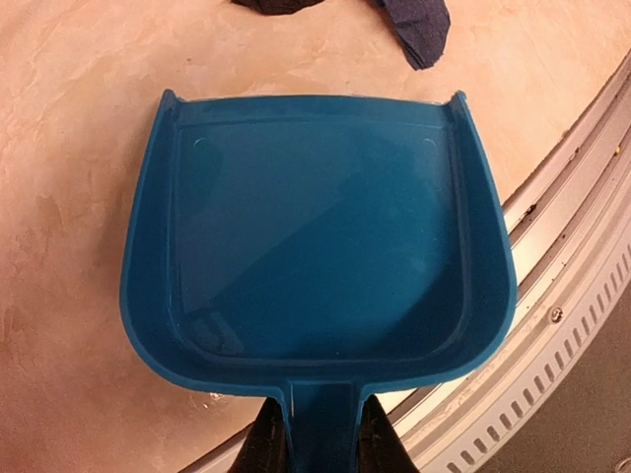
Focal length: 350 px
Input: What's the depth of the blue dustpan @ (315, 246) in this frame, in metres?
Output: ~0.112m
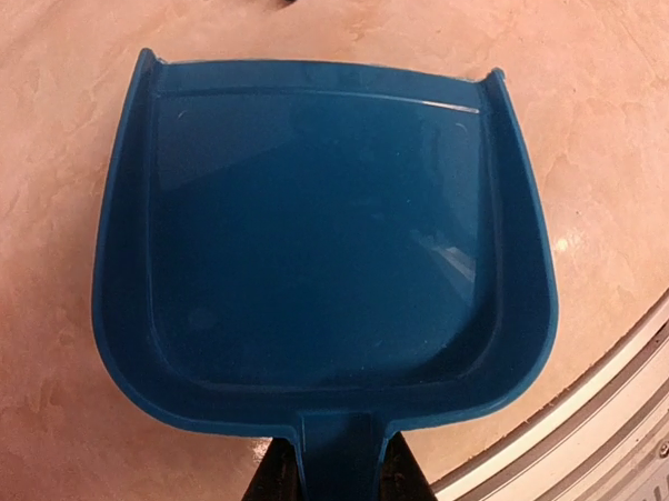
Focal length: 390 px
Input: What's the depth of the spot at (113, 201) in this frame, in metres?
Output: ~0.085m
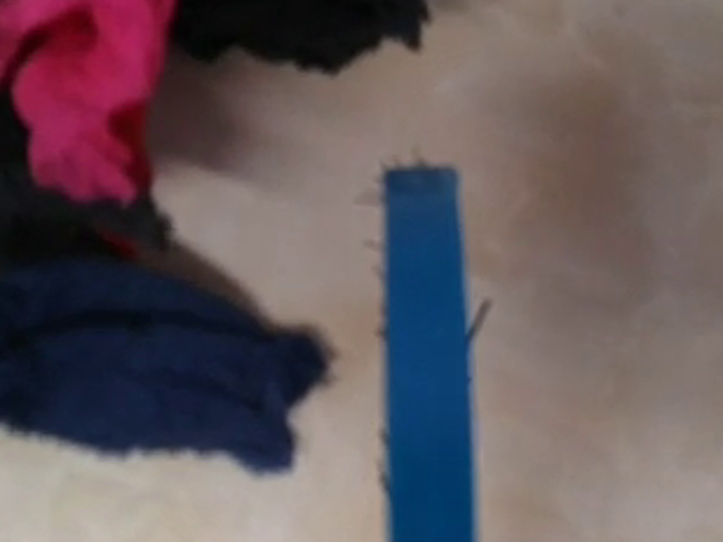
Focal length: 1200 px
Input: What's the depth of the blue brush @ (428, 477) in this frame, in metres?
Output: ~0.102m
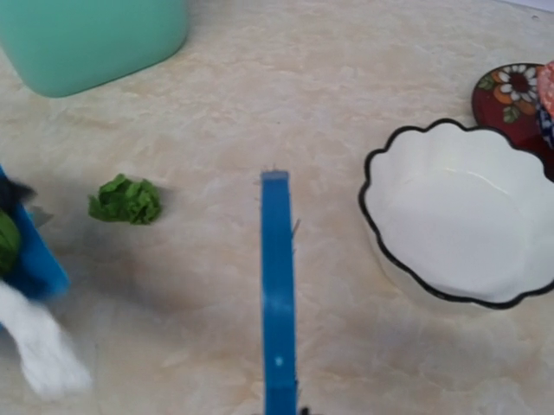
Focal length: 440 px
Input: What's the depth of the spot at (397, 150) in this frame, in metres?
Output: ~0.294m
